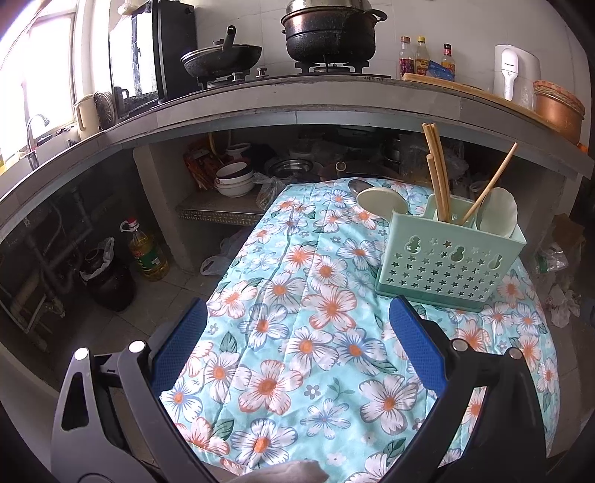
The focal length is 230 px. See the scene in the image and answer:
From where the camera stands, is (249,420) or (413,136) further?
(413,136)

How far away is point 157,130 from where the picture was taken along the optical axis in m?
0.559

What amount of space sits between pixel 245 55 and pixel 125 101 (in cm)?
85.7

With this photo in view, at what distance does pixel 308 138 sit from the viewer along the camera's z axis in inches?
35.73

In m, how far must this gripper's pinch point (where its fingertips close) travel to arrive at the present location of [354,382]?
0.161

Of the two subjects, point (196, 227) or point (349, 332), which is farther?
point (196, 227)

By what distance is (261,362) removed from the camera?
237 mm

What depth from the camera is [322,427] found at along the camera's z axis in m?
0.174

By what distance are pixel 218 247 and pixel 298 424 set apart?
108.1 cm

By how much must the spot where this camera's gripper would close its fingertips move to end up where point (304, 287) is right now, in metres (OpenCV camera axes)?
(0.007, 0.038, 0.188)

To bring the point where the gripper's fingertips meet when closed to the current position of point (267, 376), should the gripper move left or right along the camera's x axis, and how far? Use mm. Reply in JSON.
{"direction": "left", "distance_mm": 35}

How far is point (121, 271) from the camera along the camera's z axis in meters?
0.825

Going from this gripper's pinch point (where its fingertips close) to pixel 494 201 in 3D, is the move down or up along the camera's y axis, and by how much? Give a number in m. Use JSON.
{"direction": "up", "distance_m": 0.080}

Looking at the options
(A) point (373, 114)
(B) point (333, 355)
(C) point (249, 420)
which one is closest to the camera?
(C) point (249, 420)

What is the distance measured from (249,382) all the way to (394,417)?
0.167m

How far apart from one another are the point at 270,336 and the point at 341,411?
5.09 inches

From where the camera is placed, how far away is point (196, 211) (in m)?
0.842

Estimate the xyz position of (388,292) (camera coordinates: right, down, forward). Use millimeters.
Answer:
(131, 83, 313)

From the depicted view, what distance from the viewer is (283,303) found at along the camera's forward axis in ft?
0.996

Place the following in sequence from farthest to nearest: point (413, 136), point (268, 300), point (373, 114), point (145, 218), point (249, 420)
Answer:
point (145, 218), point (413, 136), point (373, 114), point (268, 300), point (249, 420)

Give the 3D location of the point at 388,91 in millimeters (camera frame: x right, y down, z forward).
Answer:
(182, -298, 374)

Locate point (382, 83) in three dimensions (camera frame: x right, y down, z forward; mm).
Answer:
(170, -313, 368)

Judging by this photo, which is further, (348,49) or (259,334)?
(348,49)

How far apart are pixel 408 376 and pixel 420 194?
15.67 inches

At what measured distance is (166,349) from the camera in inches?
2.61

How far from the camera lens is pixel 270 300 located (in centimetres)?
30.5

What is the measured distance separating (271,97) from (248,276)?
388mm
